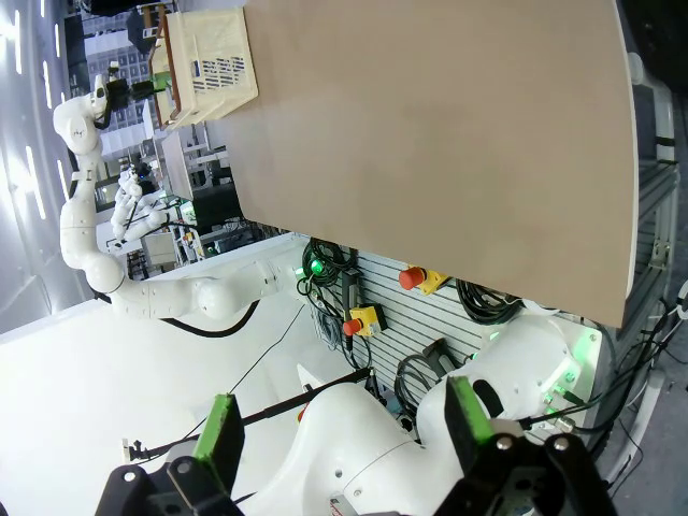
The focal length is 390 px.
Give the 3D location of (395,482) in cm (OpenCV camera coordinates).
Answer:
(6.4, 23.7, 39.2)

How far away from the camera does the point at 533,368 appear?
0.52m

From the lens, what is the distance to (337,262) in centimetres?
104.1

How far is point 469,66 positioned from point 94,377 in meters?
1.56

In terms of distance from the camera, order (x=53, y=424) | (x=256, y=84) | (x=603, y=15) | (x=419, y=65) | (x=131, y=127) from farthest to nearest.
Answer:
(x=131, y=127), (x=53, y=424), (x=256, y=84), (x=419, y=65), (x=603, y=15)

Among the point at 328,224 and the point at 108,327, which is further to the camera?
the point at 108,327

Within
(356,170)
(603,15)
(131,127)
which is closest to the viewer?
(603,15)

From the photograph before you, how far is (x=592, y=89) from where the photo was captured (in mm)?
298

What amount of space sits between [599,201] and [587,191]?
0.02 meters

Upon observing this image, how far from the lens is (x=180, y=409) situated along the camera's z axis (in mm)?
1460

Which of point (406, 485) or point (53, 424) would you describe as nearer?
point (406, 485)

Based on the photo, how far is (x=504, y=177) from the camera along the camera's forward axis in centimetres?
44.7

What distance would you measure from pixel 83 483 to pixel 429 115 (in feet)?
5.76

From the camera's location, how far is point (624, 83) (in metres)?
0.26

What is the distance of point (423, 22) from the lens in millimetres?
436

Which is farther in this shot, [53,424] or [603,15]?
[53,424]

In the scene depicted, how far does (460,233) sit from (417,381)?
1.665 ft

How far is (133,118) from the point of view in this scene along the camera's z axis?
13.934 feet

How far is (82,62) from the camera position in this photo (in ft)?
13.48

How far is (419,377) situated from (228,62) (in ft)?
2.87

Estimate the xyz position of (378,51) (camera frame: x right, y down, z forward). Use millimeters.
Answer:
(61, -327, 521)

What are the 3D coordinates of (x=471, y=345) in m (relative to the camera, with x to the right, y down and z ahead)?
(0.260, 0.147, 0.725)

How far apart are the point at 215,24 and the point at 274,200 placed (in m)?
0.50
